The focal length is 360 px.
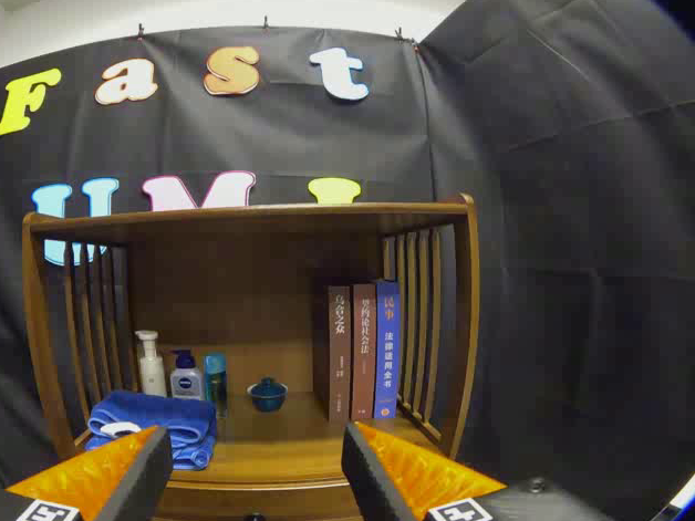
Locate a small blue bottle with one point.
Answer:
(186,378)

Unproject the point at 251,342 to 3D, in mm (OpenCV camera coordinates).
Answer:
(-220, 221, 809)

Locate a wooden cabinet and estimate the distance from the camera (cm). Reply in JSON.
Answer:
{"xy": [252, 312], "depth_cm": 81.5}

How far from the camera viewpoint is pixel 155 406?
1.600 ft

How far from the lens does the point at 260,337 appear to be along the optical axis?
815mm

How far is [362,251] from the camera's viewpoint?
2.904ft

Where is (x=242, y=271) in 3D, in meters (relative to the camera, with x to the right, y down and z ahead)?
(-0.241, 0.029, 0.817)

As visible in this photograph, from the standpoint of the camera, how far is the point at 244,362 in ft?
2.629

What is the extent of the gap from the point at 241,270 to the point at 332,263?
0.216 metres

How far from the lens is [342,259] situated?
0.873 metres

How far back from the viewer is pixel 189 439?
0.444 m

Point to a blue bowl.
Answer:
[267,394]

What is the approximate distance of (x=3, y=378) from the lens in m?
0.864

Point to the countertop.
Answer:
(287, 449)

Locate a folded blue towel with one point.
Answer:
[152, 420]

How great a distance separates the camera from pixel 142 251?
0.762 m

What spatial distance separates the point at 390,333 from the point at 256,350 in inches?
13.07

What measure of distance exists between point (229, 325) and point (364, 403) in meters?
0.372
